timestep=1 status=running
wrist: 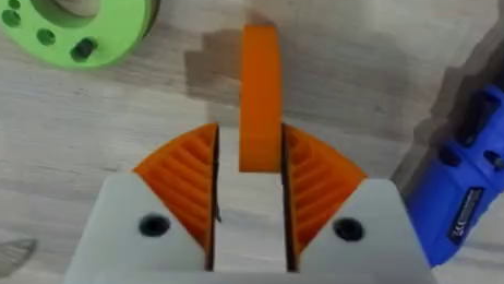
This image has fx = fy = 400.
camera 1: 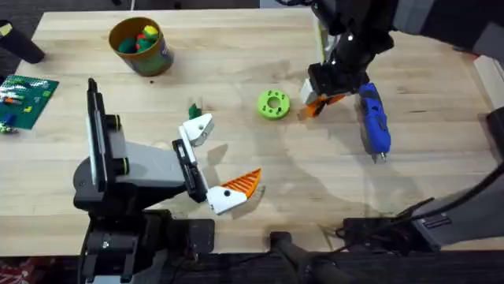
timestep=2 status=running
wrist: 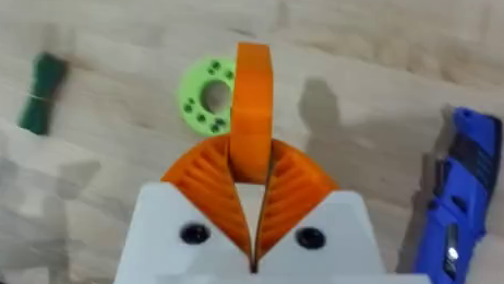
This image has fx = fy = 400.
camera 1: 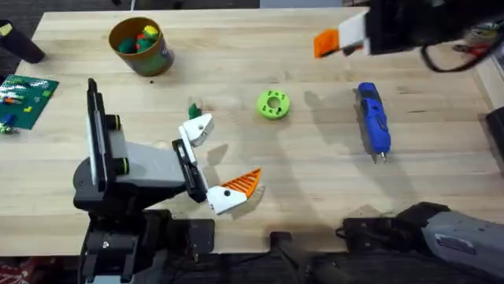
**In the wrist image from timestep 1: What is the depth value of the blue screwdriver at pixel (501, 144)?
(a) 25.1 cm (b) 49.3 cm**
a

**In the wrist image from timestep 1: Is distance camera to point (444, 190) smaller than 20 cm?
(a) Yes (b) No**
b

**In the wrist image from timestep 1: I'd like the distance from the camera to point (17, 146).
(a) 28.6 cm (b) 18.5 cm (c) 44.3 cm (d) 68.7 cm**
a

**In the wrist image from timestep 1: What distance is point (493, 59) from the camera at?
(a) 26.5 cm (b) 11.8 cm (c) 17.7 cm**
a

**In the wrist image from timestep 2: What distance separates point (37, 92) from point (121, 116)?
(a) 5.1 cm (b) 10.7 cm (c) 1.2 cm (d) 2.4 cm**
b

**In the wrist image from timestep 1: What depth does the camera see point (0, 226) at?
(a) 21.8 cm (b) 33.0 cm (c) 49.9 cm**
b

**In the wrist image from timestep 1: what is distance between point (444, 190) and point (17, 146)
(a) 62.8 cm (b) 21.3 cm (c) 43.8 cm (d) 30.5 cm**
d

